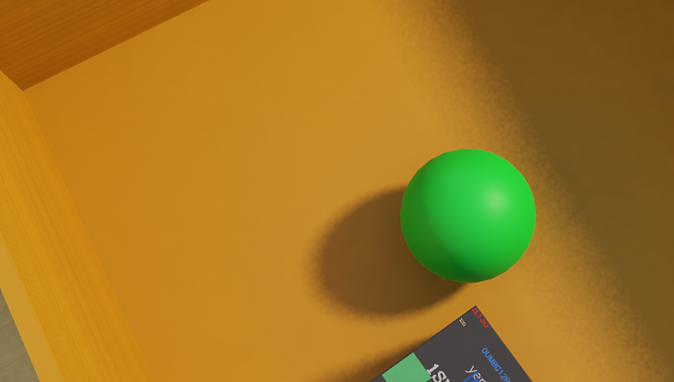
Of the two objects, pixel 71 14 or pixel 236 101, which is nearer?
pixel 71 14

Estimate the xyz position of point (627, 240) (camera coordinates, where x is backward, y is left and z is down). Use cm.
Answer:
(-56.0, -15.2, 2.6)

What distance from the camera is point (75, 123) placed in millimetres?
591

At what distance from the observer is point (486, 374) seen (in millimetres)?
476

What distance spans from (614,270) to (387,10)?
187 millimetres

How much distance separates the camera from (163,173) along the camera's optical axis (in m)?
0.582

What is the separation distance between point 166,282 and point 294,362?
80 millimetres

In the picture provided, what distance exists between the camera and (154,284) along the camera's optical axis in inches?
22.39

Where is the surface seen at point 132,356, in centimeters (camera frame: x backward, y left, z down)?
(-53.6, 10.2, 8.3)

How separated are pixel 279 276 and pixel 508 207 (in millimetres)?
132

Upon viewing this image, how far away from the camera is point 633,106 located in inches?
22.68

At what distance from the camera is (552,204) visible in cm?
56.7

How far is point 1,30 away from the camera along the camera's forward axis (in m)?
0.527

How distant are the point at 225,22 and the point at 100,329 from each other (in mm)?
195

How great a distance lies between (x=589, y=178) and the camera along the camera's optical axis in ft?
1.866

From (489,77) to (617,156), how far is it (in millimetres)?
81

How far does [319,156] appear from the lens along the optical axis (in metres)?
0.579

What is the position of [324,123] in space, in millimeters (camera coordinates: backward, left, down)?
(-583, 7, -36)

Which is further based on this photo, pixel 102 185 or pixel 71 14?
pixel 102 185

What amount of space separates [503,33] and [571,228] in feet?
0.372
